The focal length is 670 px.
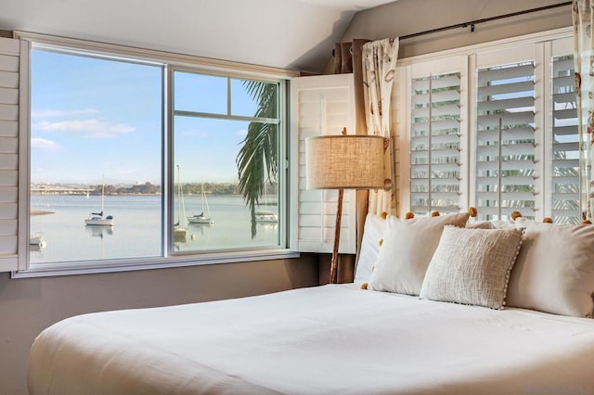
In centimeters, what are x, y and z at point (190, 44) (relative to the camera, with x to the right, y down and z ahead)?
(-66, -96, 419)

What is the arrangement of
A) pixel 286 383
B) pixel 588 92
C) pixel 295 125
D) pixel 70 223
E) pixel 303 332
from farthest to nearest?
1. pixel 295 125
2. pixel 70 223
3. pixel 588 92
4. pixel 303 332
5. pixel 286 383

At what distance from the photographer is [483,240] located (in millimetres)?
3041

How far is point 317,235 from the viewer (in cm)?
465

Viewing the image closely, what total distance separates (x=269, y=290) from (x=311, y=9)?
193cm

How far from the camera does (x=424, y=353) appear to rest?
84.9 inches

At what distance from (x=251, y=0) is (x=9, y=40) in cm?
144

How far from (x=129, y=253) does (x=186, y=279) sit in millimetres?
403

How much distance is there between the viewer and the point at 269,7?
4.27 metres

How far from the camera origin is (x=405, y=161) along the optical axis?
4270 millimetres

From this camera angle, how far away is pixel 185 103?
14.2 ft

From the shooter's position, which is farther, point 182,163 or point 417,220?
point 182,163

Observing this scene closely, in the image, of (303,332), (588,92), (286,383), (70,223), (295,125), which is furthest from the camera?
(295,125)

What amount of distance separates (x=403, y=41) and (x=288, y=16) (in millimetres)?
770

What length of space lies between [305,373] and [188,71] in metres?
2.85

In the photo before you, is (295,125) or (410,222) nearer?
(410,222)

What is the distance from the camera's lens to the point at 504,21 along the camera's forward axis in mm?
3779

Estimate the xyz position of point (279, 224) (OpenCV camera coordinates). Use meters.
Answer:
(-0.12, 0.20, 4.84)

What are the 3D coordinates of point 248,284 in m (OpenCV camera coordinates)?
(-0.33, 0.59, 4.56)

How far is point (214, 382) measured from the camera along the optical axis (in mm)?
1850

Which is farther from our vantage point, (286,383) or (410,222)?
(410,222)

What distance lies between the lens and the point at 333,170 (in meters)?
4.02

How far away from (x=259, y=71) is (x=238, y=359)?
2894 millimetres
